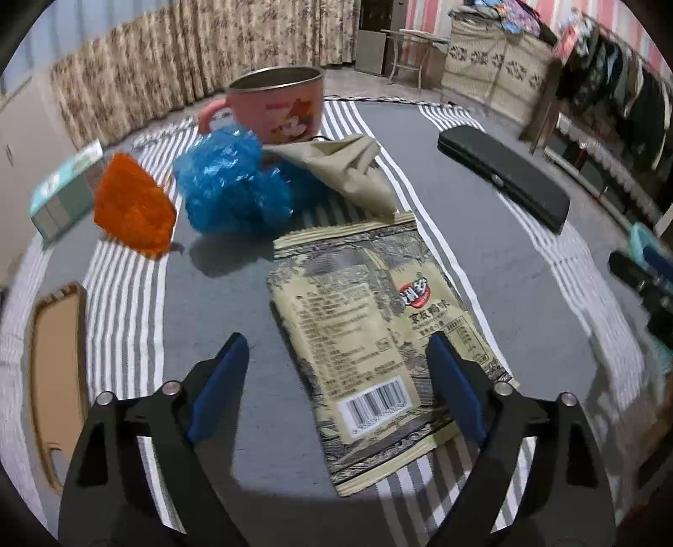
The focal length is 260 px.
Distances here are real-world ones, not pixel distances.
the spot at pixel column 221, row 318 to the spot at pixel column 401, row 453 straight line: 11 centimetres
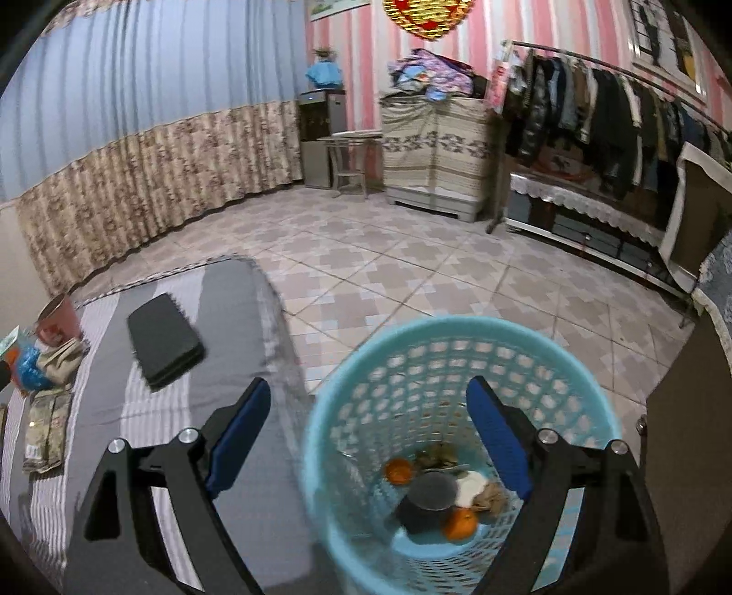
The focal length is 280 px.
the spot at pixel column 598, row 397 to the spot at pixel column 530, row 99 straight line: 171 centimetres
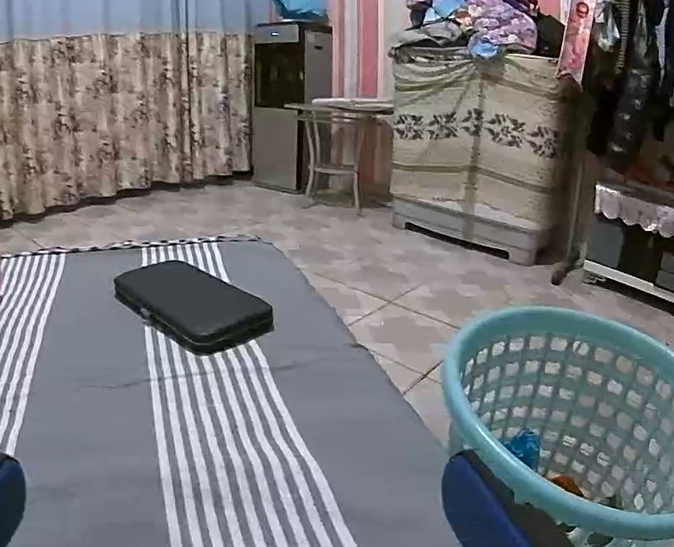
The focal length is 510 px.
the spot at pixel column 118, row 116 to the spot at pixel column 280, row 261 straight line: 241 centimetres
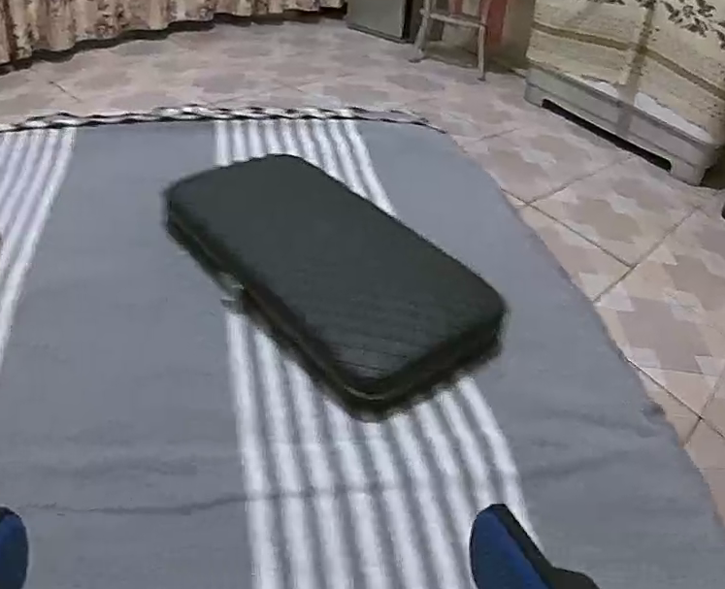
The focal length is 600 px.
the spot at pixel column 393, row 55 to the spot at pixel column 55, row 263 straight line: 234 centimetres
